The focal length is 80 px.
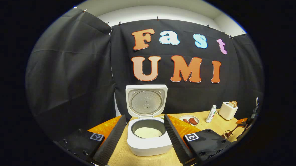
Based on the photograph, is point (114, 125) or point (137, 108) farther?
point (137, 108)

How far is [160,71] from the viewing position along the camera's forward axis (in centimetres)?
87.8

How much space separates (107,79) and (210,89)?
50.36 inches

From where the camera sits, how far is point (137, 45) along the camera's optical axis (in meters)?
0.88

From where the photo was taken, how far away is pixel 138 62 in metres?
0.92

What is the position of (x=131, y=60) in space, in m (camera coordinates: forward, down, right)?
(0.941, -0.310, -0.198)

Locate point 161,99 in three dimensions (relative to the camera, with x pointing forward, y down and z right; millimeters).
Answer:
(477, 117, 83)

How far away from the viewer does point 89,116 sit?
1.753ft

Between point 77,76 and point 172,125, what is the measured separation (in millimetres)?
698

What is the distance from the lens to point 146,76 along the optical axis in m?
0.93

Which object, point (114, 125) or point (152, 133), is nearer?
point (114, 125)

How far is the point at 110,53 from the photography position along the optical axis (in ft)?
3.07

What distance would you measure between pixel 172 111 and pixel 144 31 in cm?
120.0

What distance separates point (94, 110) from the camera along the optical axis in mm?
617

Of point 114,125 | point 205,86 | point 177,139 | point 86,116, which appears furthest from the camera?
point 205,86

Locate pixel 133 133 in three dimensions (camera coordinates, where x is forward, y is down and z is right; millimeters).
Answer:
(342, 308, -76)

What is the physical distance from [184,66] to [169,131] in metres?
0.84

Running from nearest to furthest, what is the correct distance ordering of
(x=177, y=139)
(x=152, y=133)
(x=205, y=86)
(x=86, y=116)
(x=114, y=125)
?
(x=177, y=139)
(x=114, y=125)
(x=152, y=133)
(x=86, y=116)
(x=205, y=86)

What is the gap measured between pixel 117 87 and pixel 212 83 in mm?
1244

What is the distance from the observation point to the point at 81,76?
1.608 ft

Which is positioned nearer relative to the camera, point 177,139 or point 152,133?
point 177,139

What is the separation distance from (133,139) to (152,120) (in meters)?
0.22

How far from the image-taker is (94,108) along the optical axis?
2.080 ft
